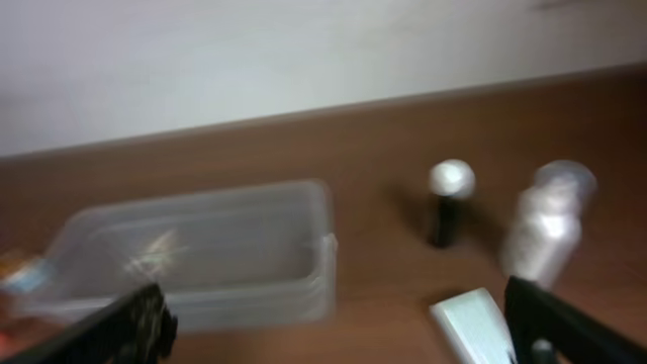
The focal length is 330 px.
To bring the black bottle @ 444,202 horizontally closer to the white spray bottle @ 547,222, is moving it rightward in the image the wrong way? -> no
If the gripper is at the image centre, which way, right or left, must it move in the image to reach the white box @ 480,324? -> right
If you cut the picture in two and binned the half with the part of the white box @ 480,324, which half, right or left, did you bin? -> right
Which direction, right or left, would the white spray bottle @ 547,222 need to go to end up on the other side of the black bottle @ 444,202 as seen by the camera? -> left
